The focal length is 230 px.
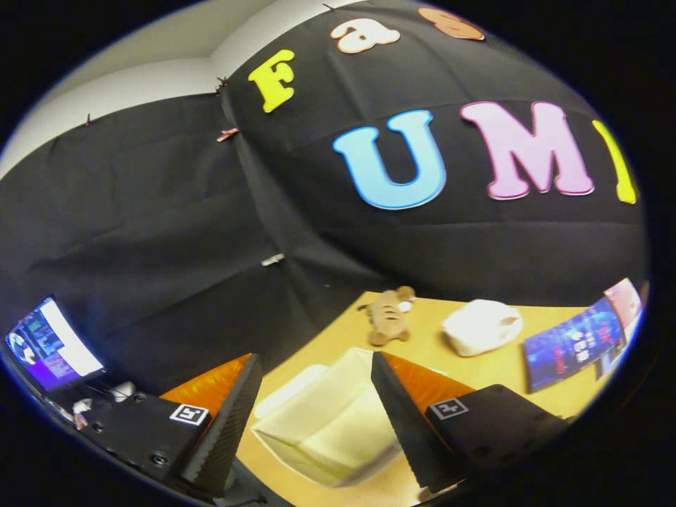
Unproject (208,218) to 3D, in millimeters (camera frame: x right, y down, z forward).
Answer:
(-537, -174, 846)

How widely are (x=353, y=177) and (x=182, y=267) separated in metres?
0.746

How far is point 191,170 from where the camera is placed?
0.803m

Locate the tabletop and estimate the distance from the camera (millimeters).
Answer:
(493, 366), 368 millimeters

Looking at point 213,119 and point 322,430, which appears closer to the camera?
point 322,430

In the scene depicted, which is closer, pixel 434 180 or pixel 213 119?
pixel 434 180

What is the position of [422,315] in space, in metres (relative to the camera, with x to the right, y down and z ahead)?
(0.259, 0.210, 0.647)

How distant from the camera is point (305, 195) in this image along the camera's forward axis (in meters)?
0.904

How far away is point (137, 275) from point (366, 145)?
96.0cm

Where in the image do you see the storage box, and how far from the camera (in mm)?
(327, 422), 342 mm

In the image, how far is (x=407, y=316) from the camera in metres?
0.660

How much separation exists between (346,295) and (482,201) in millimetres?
720

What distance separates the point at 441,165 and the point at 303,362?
755 mm

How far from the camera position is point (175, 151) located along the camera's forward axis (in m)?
0.749

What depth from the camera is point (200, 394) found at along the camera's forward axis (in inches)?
2.90

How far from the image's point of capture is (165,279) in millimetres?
694

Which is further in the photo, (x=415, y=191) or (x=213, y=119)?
(x=213, y=119)

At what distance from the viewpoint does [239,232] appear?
94.4 cm

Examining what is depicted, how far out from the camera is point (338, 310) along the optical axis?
1.069m
